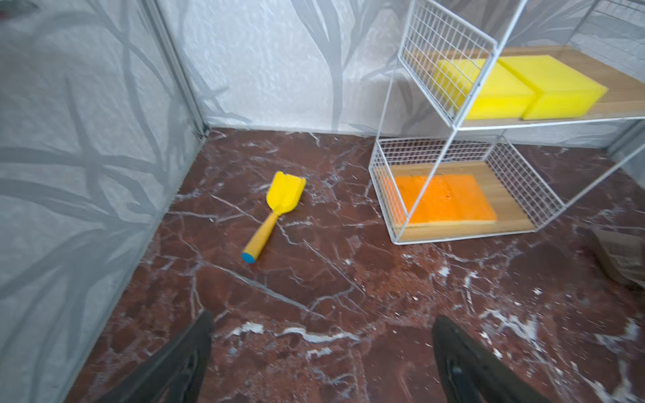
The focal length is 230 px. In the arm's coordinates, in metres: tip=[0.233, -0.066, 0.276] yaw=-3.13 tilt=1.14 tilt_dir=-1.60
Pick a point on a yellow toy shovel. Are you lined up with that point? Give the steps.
Yellow toy shovel: at (281, 206)
Spot straight below the gripper: (304, 374)
Offset right in the picture: about -0.058 m
Offset up in the picture: about 0.266 m
Picture right, in the arm's axes = (cos(yaw), sin(yaw)) = (cos(-3.13), sin(-3.13)) = (-1.000, -0.012)
Picture up, in the arm's axes = (-sin(yaw), cos(yaw)) = (0.012, -1.000)
Move = offset right * picture right + offset up * picture up = -0.058 * (-1.000, -0.012) + 0.266 * (0.012, -1.000) = (0.061, -0.265) m
New position = tip + move = (0.233, -0.066) + (0.061, -0.265) = (0.294, -0.331) m
Distance to move = sqrt(0.061^2 + (-0.265)^2) = 0.272 m
Lined up (within 0.02 m)? 0.272 >= 0.02, so no
